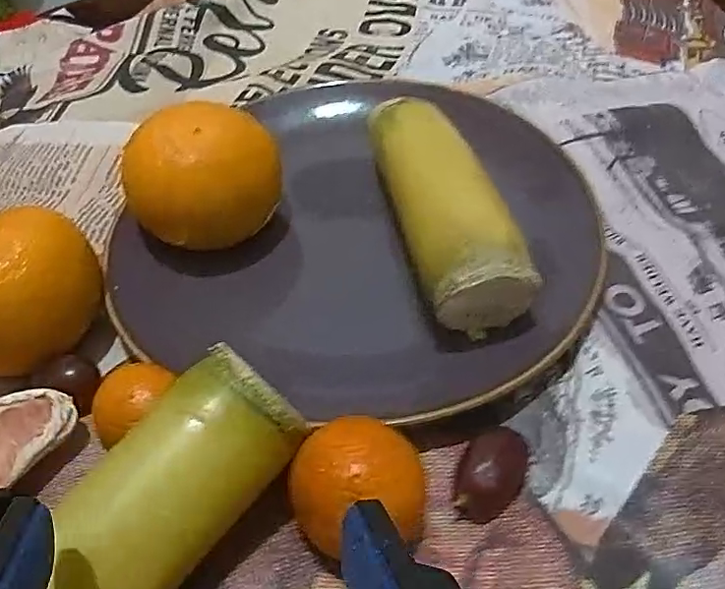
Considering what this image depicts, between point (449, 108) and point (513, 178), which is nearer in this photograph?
point (513, 178)

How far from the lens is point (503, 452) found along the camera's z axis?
0.162 meters

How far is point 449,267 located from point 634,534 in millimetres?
96

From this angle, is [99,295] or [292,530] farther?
[99,295]

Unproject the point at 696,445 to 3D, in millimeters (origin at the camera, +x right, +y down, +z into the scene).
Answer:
(110, 42, 169)

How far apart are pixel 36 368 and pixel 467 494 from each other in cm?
14.8

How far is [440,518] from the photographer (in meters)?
0.161

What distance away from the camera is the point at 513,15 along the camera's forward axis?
45.9 centimetres

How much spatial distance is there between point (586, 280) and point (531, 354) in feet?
0.127

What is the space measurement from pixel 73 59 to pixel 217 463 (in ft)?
1.243

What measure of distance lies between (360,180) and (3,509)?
0.192m

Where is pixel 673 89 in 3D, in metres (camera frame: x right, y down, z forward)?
(0.206, -0.131, 0.338)

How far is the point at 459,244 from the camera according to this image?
0.189 meters

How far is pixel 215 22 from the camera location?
1.514ft

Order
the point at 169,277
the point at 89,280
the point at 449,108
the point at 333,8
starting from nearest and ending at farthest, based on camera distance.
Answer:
the point at 89,280 < the point at 169,277 < the point at 449,108 < the point at 333,8

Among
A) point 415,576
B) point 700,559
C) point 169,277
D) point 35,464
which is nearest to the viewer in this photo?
point 415,576

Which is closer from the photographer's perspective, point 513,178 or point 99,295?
point 99,295

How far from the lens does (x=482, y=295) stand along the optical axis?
185mm

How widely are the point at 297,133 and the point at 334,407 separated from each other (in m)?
0.153

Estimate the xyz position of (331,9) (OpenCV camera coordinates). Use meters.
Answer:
(-0.013, -0.241, 0.479)

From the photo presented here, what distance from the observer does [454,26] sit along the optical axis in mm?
449

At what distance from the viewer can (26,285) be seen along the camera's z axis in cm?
17.6

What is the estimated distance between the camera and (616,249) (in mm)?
230
